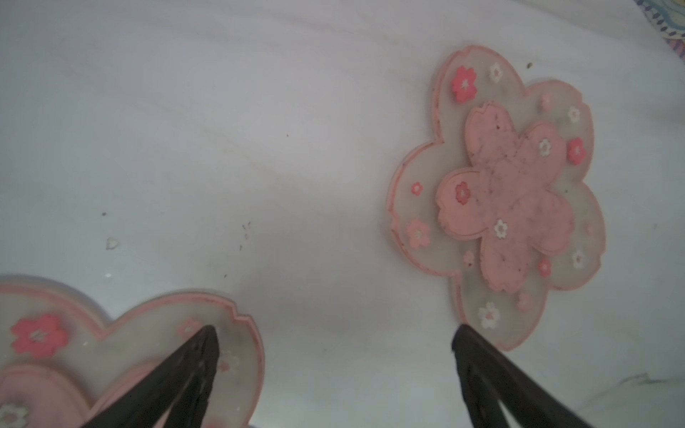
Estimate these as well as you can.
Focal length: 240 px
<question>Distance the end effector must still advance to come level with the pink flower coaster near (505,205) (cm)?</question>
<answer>5.9</answer>
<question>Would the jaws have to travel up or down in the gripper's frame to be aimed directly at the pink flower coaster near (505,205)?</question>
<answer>up</answer>
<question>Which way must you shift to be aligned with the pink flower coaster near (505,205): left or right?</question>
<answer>right</answer>
